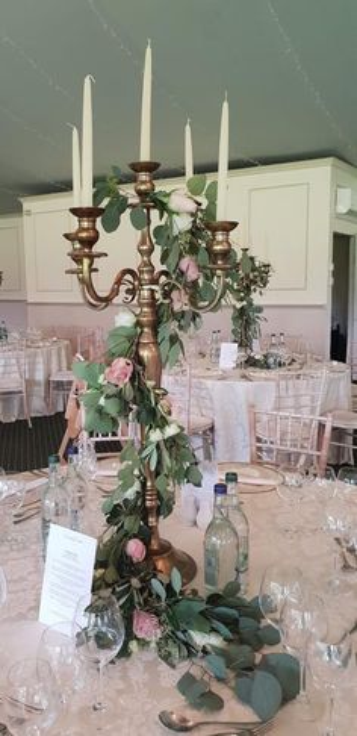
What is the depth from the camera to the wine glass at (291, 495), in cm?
167.7
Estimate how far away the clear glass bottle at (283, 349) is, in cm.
468.8
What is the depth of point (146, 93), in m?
0.997
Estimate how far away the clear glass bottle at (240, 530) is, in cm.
127.8
